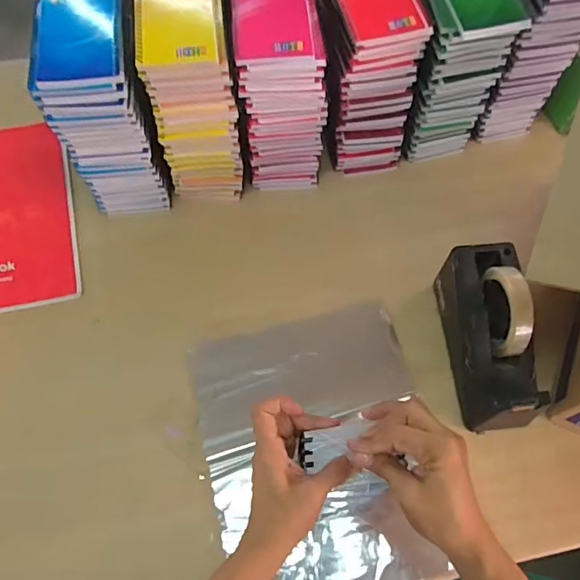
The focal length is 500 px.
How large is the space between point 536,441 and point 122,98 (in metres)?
0.656

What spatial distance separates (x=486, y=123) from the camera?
0.775 metres

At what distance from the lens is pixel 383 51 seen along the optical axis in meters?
0.593

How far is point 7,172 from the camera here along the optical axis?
0.763 metres

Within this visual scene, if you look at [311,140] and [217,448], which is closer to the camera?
[217,448]

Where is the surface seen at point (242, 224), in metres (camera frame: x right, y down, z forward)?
(-0.070, -0.096, 0.755)

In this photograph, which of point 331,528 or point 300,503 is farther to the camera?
point 331,528

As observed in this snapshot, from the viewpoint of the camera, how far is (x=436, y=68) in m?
0.632

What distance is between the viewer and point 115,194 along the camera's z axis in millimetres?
706

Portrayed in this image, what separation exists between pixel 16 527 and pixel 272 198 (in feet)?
1.779

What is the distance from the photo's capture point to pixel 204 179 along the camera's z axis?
2.355 feet

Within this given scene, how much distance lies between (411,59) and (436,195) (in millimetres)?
199

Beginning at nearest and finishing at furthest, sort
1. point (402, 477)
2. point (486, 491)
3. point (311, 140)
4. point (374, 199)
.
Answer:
point (402, 477) → point (486, 491) → point (311, 140) → point (374, 199)

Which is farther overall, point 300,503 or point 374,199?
point 374,199

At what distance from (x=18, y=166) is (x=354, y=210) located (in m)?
0.498

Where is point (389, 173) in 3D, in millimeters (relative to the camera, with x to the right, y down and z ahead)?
(154, -176, 763)

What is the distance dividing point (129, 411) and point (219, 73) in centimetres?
45.2

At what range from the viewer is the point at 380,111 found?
26.69 inches

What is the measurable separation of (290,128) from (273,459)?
0.414 meters

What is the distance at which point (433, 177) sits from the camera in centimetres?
75.8

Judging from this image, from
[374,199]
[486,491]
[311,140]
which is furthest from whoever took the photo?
[374,199]

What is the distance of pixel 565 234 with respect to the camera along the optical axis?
40.7 cm

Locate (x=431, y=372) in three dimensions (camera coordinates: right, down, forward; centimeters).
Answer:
(19.0, 11.1, 64.3)
